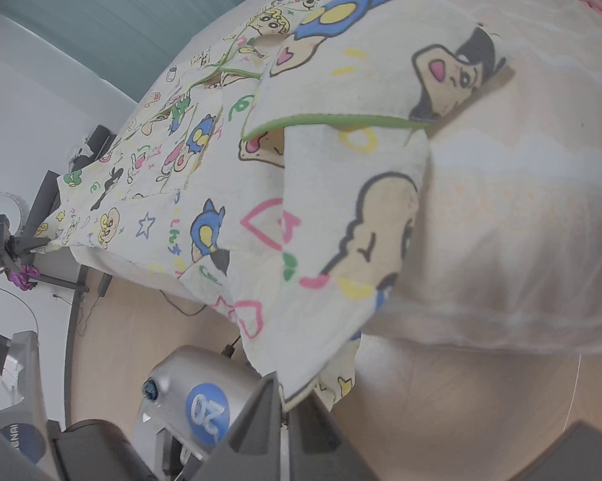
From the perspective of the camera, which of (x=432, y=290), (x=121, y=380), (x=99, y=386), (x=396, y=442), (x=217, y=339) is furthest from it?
(x=99, y=386)

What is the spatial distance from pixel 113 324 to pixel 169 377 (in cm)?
114.9

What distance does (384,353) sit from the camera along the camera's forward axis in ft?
1.379

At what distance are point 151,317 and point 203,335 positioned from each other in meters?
0.380

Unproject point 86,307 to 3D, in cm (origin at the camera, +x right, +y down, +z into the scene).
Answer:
(-193.5, 56.7, 131.0)

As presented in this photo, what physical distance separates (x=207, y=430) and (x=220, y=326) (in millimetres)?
403

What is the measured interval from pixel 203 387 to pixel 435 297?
345 millimetres

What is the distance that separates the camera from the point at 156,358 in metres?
0.681

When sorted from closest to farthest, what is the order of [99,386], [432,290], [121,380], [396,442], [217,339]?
1. [432,290]
2. [396,442]
3. [217,339]
4. [121,380]
5. [99,386]

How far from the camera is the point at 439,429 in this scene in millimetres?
291

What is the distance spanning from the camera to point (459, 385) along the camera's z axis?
0.327 metres

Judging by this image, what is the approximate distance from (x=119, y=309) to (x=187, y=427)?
3.767ft

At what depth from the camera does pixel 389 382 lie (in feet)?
1.258

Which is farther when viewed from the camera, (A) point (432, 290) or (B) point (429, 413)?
(B) point (429, 413)

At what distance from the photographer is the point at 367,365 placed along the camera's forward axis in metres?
0.418

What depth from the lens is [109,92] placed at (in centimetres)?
141.6

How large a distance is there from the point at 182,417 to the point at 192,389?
58 mm

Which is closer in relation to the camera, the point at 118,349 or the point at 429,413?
the point at 429,413

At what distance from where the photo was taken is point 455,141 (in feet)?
0.216

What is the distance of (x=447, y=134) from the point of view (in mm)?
67

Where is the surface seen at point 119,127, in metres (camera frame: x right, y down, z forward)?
(-1.815, -1.227, 1.603)

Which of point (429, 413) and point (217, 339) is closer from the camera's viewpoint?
point (429, 413)

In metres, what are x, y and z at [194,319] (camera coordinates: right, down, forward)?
(-0.375, 0.276, 0.666)
